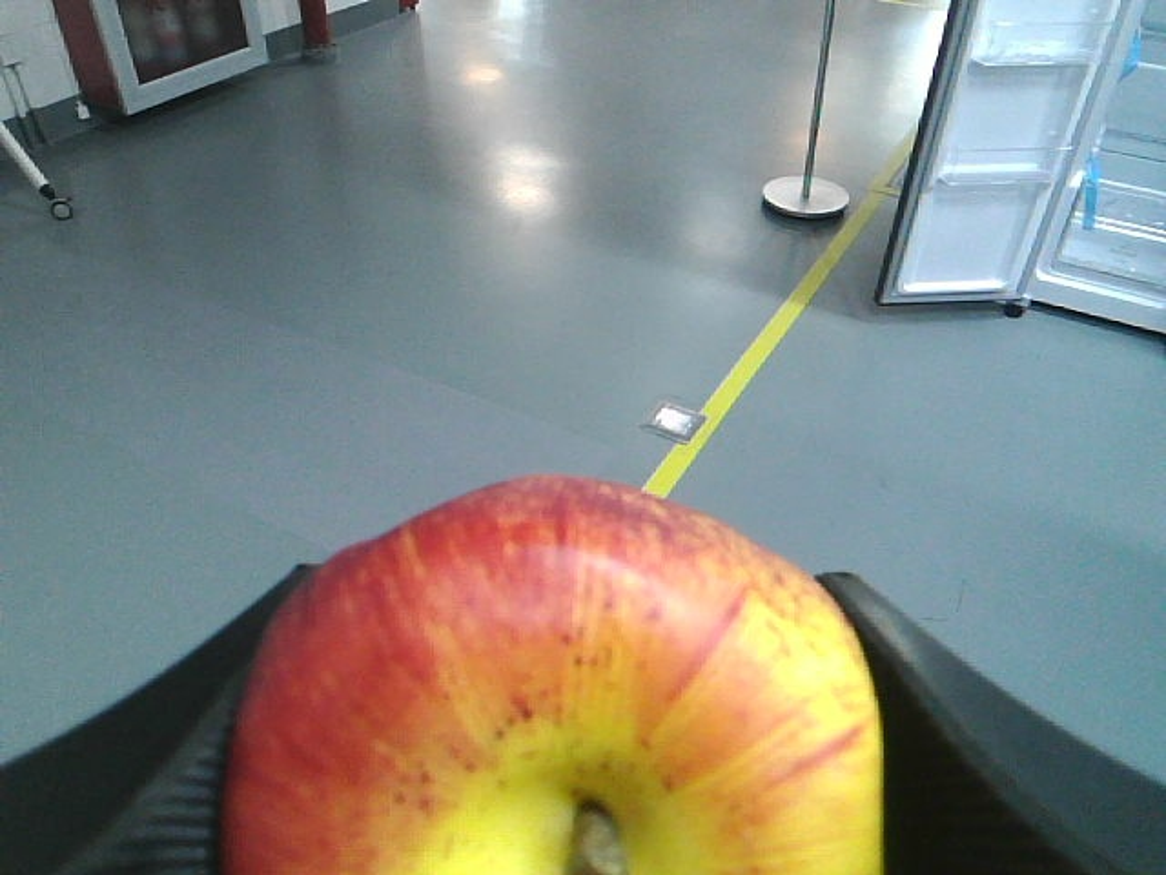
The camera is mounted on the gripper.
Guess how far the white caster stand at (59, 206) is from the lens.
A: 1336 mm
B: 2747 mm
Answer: B
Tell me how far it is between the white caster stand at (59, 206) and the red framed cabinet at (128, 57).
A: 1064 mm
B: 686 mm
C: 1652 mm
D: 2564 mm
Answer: B
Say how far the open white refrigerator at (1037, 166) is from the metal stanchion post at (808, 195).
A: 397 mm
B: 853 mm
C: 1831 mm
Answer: B
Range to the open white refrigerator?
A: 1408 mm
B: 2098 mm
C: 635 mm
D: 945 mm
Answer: B
